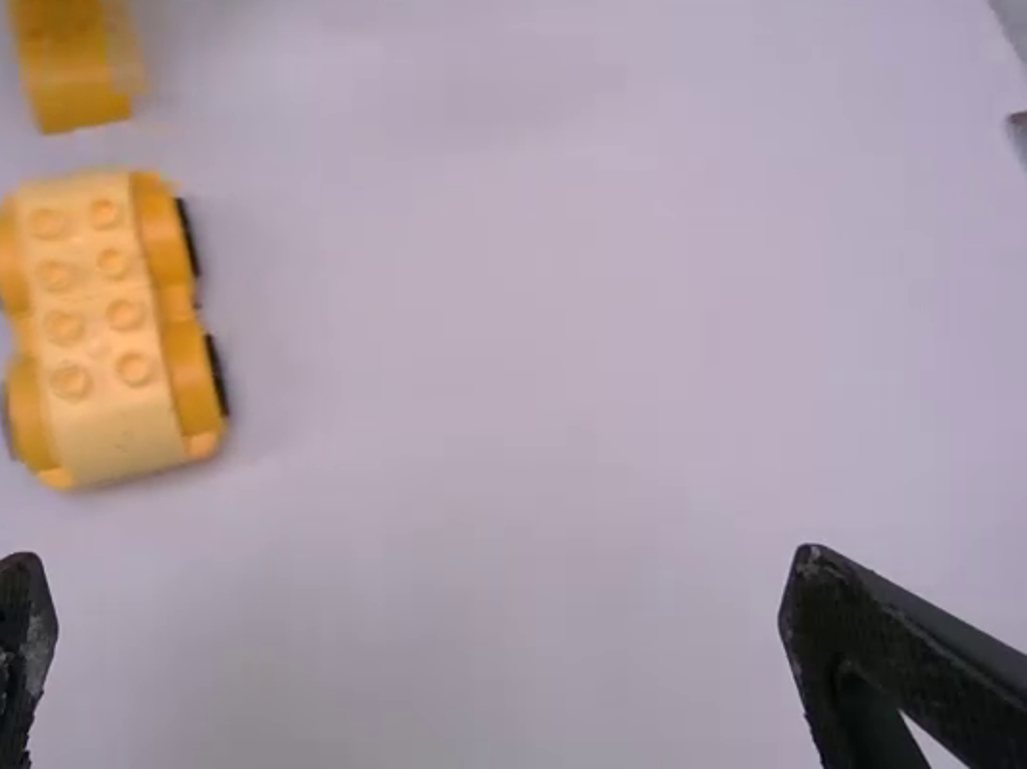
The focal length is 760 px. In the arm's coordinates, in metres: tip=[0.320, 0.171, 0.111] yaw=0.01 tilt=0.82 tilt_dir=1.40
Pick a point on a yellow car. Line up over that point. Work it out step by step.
Yellow car: pixel (112, 386)
Going straight down, the gripper lands at: (333, 595)
Offset right in the image: about -0.063 m
Offset up in the image: about 0.054 m
Image right, in the arm's axes = (cos(yaw), sin(yaw)) = (cos(0.01), sin(0.01)) = (1.000, 0.010)
Image up, in the arm's axes = (-sin(yaw), cos(yaw)) = (-0.010, 1.000)
Move = offset right * image right + offset up * image up = -0.063 * (1.000, 0.010) + 0.054 * (-0.010, 1.000) = (-0.064, 0.053) m
Target = tip + move = (0.320, 0.171) + (-0.064, 0.053) = (0.256, 0.224) m
Length of the move = sqrt((-0.064)^2 + 0.053^2) = 0.083 m
Lined up before the move (within 0.02 m)? 0.083 >= 0.02, so no
